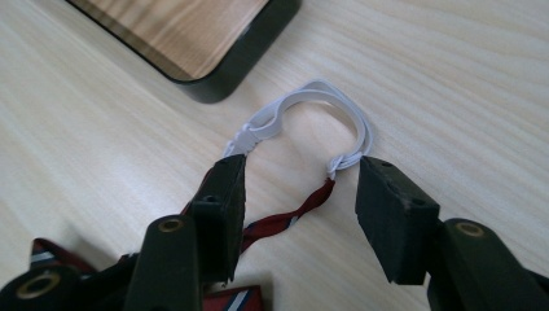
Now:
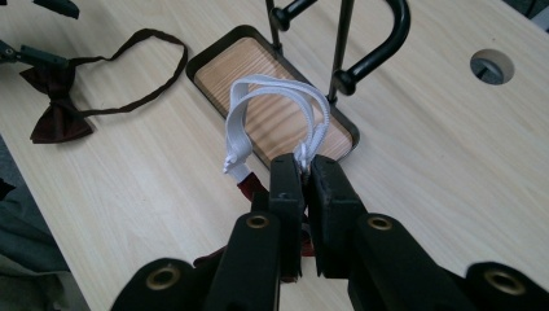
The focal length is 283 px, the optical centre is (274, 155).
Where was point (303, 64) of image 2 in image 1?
out of view
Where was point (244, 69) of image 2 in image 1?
out of view
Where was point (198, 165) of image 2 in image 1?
[52, 96]
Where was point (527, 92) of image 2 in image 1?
out of view
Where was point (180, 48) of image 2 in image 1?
out of view
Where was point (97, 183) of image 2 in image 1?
out of view
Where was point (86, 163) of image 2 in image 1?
out of view
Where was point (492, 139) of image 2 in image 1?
out of view
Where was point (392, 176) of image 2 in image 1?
[384, 27]
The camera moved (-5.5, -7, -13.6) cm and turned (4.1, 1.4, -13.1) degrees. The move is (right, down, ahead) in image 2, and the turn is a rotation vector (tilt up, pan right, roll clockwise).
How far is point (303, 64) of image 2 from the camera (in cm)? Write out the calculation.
Same point in image 1: out of view, so can't triangulate
Depth ~ 34.9 cm
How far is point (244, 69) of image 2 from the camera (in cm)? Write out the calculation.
Same point in image 1: out of view, so can't triangulate
Depth ~ 34.1 cm
